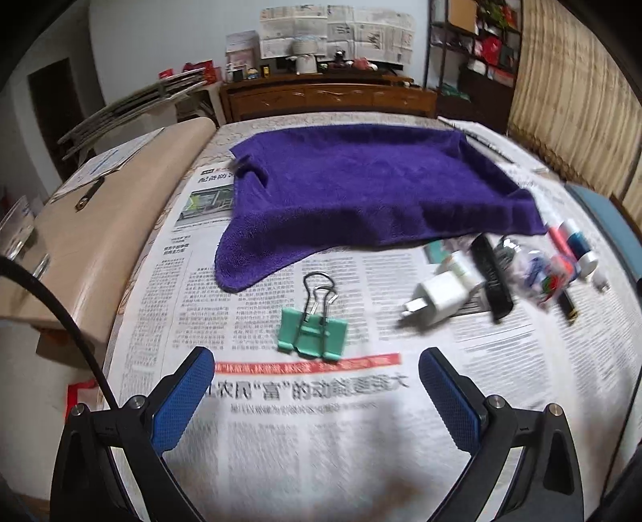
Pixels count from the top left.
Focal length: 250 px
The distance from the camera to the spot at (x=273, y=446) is 12 cm.
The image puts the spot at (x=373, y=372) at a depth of 14 cm.
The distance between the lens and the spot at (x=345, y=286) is 18 cm.
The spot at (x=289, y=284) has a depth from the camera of 19 cm.
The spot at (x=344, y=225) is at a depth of 19 cm.
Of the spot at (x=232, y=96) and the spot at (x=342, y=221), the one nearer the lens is the spot at (x=342, y=221).
